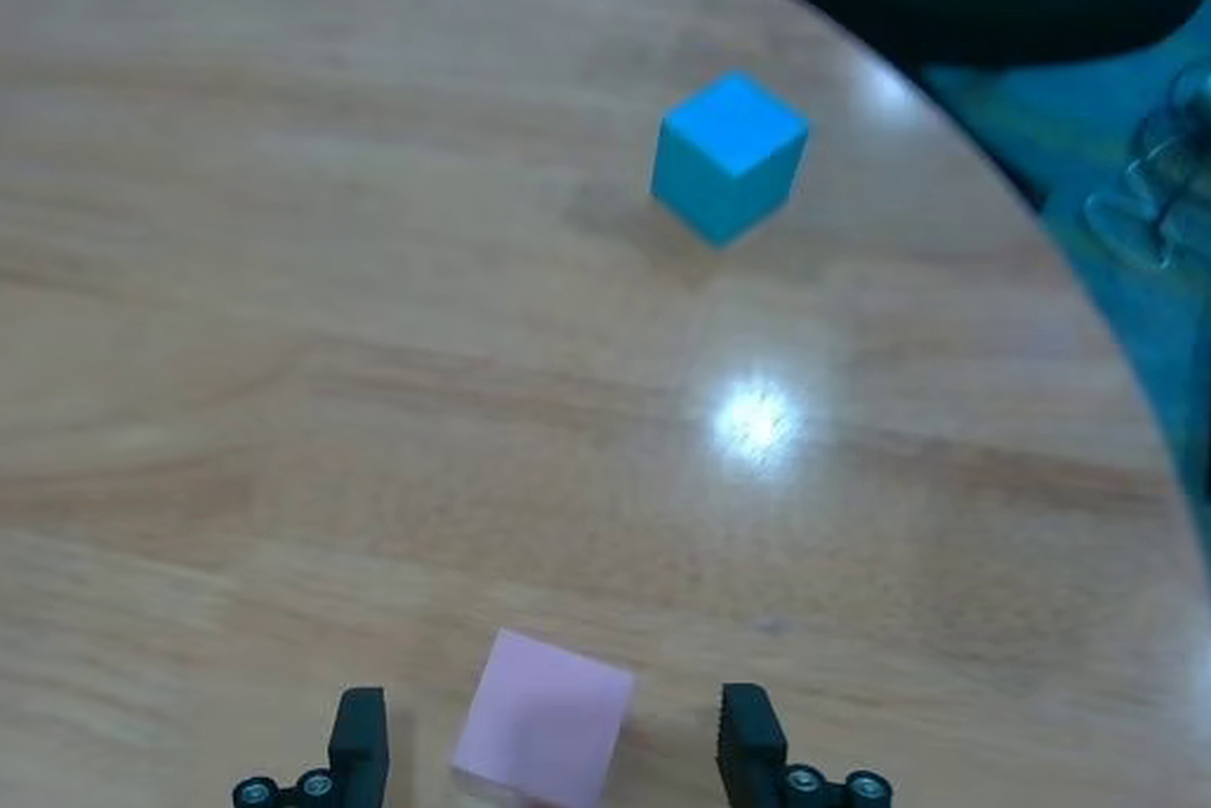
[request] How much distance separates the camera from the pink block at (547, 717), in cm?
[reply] 18.4
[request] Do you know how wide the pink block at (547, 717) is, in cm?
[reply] 2.9
